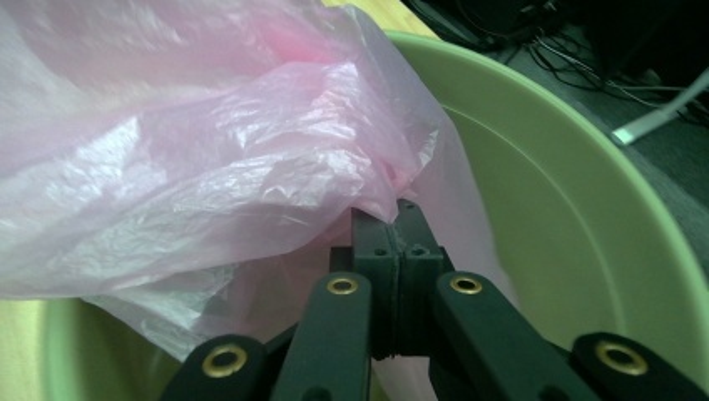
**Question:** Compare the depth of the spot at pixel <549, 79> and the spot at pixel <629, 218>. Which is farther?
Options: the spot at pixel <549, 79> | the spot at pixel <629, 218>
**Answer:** the spot at pixel <549, 79>

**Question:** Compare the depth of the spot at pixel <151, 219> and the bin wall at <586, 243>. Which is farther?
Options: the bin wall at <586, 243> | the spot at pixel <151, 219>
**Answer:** the bin wall at <586, 243>

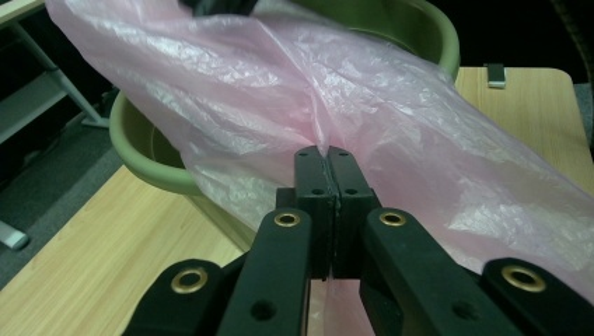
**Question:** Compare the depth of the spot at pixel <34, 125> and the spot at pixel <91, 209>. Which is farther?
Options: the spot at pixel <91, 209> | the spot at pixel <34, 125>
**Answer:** the spot at pixel <34, 125>

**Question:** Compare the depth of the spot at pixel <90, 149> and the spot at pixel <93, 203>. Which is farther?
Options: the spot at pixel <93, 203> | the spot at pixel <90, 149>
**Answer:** the spot at pixel <90, 149>

